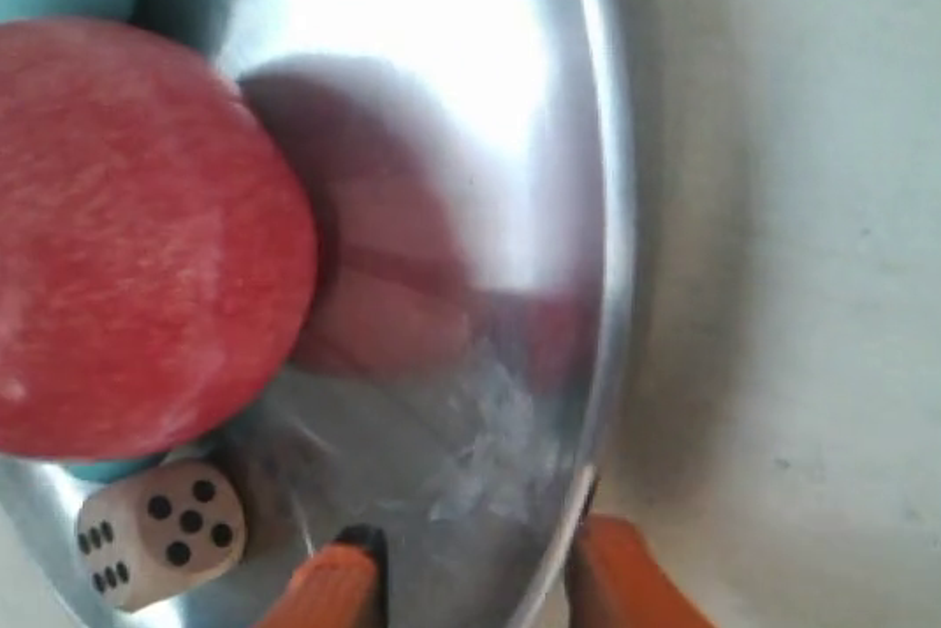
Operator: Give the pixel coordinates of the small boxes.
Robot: not in the image
